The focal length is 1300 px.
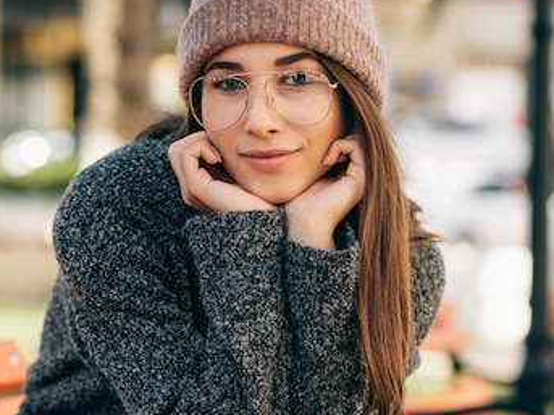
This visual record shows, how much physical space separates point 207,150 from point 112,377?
46 centimetres

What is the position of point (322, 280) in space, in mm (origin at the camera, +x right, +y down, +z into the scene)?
(79, 126, 2254)

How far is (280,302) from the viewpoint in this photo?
226 centimetres

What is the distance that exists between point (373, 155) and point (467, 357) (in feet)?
23.6

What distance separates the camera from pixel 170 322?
2.27 m

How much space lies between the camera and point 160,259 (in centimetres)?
230

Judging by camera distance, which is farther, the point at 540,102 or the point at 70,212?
the point at 540,102

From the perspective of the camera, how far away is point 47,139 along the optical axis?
69.5ft

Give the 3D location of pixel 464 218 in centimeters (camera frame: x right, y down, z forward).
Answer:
(214, 13, 1477)

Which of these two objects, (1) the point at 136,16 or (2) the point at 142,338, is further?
(1) the point at 136,16

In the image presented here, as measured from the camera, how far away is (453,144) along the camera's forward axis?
62.4ft

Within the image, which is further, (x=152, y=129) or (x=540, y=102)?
(x=540, y=102)

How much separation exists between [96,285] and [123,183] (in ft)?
0.70

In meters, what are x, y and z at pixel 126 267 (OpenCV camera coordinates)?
(-0.26, 0.10, 2.25)

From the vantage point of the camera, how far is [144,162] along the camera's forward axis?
8.01ft

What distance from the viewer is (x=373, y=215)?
7.78 feet

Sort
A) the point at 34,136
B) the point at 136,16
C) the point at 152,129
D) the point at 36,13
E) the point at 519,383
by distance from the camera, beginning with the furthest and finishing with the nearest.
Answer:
the point at 36,13, the point at 34,136, the point at 136,16, the point at 519,383, the point at 152,129

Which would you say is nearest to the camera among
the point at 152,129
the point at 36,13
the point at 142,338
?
the point at 142,338

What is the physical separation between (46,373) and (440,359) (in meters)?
6.29

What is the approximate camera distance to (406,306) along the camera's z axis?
7.66 feet

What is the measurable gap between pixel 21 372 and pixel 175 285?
692 mm

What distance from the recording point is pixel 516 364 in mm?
9945

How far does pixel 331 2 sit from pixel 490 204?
13.1 m
